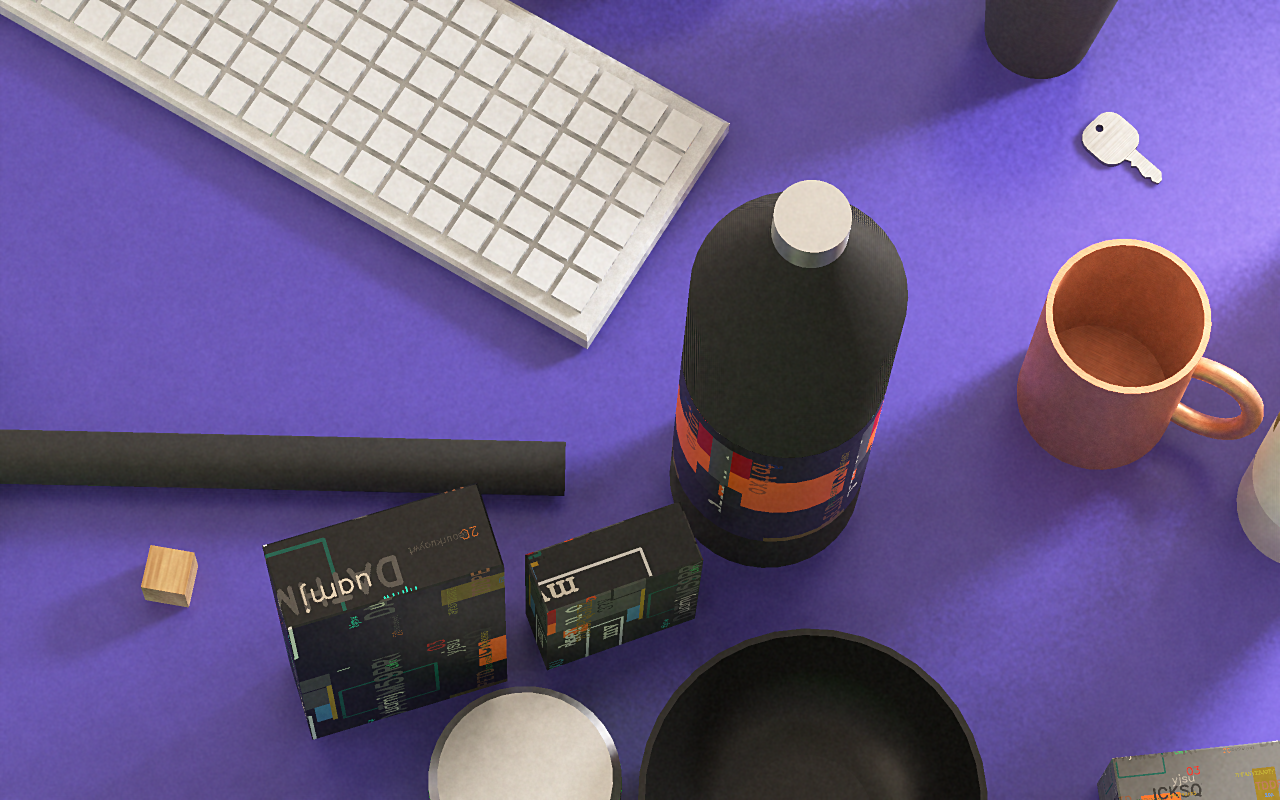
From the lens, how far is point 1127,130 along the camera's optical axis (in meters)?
1.74

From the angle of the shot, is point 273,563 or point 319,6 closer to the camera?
point 273,563

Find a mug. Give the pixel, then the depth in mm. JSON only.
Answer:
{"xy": [1124, 342], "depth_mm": 1703}

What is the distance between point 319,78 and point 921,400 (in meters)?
0.32

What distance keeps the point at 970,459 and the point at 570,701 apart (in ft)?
0.74

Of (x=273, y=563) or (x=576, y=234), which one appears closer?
(x=273, y=563)

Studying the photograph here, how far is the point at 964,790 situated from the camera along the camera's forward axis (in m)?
1.59

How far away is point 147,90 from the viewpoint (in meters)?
1.73

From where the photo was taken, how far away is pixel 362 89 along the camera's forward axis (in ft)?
5.65

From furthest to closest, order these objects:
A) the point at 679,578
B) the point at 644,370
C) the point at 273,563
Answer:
the point at 644,370 → the point at 679,578 → the point at 273,563

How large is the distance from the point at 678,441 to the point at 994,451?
17.0cm

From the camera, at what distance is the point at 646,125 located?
172.0 centimetres

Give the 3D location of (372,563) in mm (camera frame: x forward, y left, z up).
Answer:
(1475, 108, -66)

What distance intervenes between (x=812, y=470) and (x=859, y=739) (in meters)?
0.15

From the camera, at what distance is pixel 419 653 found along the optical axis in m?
1.56

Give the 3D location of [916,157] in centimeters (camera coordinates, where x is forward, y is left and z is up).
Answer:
(173.7, -13.2, 11.6)

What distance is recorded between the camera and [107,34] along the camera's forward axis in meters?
1.73

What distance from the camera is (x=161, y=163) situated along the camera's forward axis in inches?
67.91
